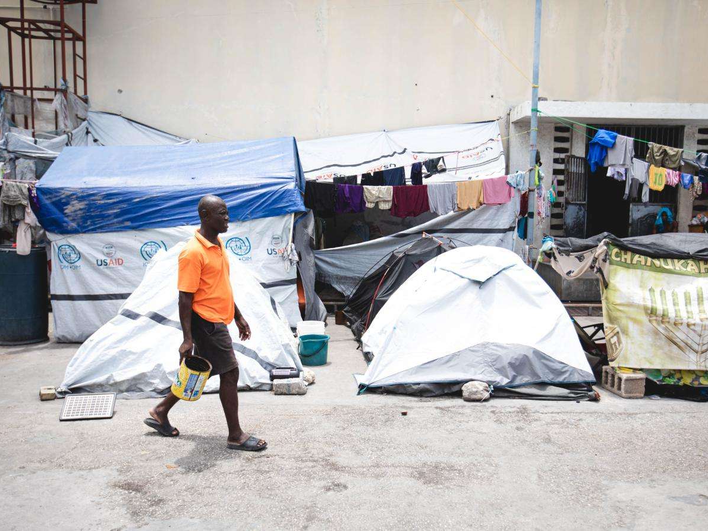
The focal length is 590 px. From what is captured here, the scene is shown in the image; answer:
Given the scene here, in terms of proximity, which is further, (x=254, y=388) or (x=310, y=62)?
(x=310, y=62)

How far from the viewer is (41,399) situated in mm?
5764

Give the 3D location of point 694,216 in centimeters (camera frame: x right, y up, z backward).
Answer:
(718, 104, -1224)

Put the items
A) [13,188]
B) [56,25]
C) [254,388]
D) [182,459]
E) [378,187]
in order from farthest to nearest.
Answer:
1. [56,25]
2. [378,187]
3. [13,188]
4. [254,388]
5. [182,459]

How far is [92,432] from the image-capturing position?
4942 millimetres

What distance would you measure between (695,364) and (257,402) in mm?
4491

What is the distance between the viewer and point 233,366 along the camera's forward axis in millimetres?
4493

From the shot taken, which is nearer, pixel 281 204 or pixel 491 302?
pixel 491 302

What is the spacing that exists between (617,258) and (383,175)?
16.9ft

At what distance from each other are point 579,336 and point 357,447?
3.65 metres

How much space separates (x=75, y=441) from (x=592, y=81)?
39.2 ft

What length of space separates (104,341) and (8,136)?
20.3ft

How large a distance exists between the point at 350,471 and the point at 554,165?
9.69 metres

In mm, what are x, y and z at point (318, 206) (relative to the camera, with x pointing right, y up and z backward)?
(-612, 1030, -10323)

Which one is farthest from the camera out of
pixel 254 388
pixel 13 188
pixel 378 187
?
pixel 378 187

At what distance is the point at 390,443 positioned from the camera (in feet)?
15.5

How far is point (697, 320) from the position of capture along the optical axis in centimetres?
601

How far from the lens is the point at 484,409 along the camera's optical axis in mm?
5549

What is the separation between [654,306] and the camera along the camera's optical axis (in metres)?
6.10

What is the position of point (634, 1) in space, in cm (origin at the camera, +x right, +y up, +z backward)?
(595, 560, -1235)

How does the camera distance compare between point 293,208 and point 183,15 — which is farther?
point 183,15

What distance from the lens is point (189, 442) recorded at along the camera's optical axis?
4.71 metres

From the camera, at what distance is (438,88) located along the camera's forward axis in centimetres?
1275
